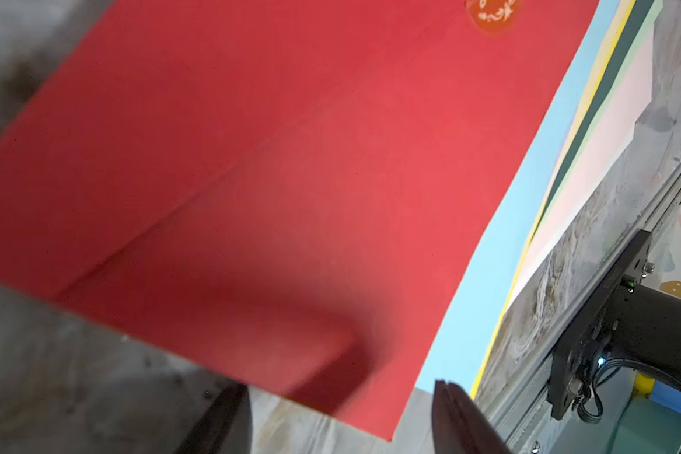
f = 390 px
What direction, left or right, puts the gripper in line with the red envelope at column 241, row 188? I'm going with left.
Guess how far the red envelope is from the lens. Its depth is about 7.4 cm.
